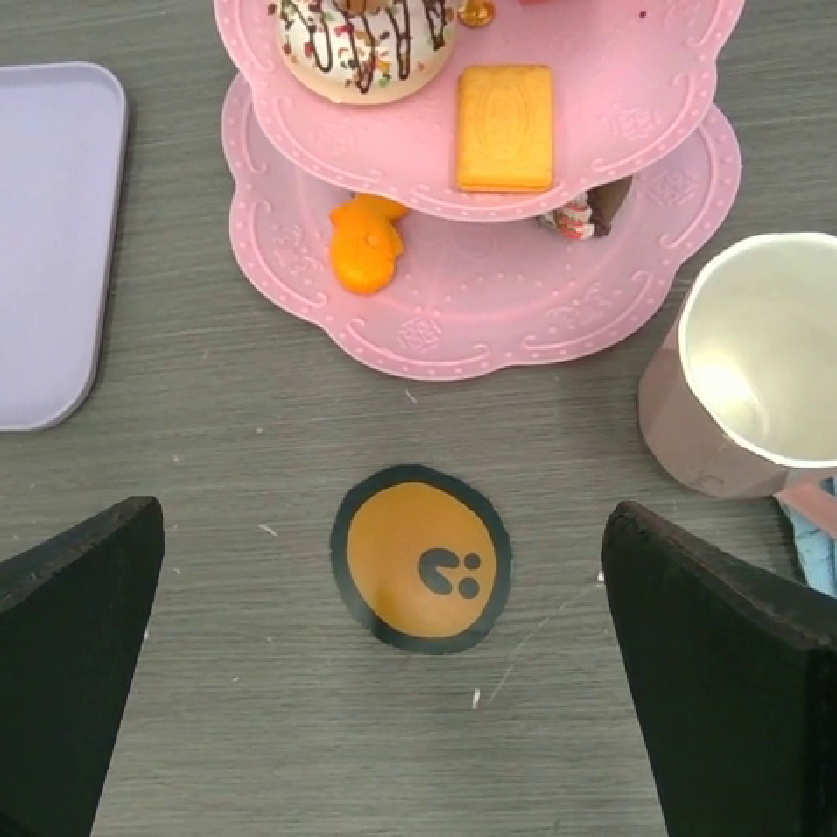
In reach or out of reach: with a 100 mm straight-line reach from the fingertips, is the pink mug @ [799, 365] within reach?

No

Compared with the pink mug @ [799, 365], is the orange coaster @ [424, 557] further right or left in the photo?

left

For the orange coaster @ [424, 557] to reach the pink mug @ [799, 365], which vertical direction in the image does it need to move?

up

